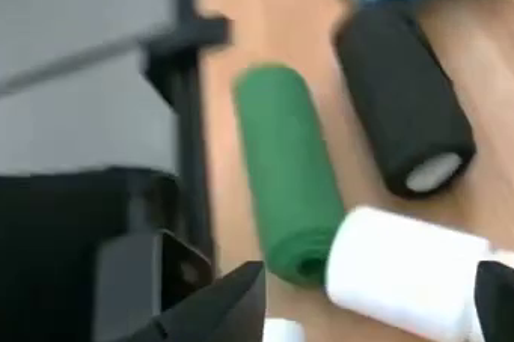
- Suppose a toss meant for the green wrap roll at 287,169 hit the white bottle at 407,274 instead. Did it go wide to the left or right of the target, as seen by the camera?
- right
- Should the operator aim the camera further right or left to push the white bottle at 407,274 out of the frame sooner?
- left
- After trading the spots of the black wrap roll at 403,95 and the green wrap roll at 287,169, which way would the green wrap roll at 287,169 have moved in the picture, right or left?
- right
